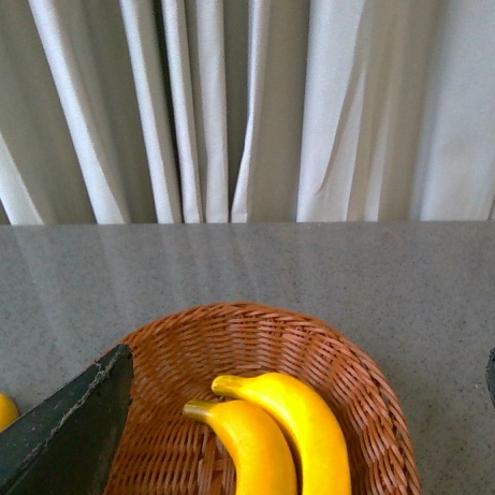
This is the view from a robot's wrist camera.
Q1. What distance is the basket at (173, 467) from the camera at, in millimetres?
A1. 316 mm

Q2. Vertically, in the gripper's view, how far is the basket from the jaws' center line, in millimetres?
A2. down by 221 mm

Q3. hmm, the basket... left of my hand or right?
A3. left

